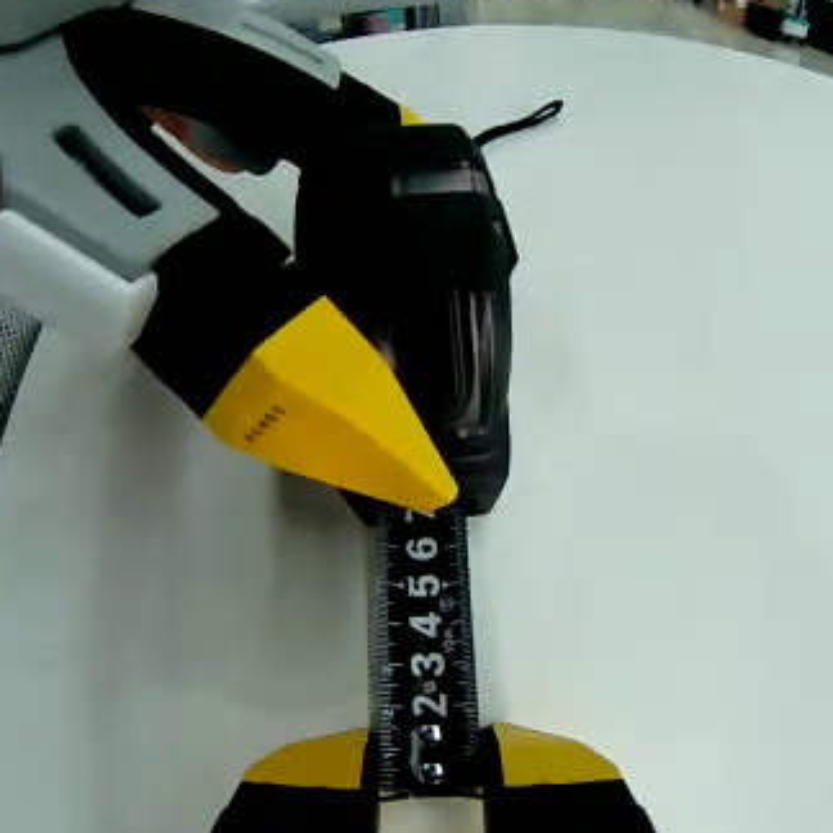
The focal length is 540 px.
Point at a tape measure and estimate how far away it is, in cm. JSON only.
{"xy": [425, 705], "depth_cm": 11.4}
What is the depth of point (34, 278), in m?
0.065
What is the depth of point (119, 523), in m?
0.157
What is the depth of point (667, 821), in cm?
10.9
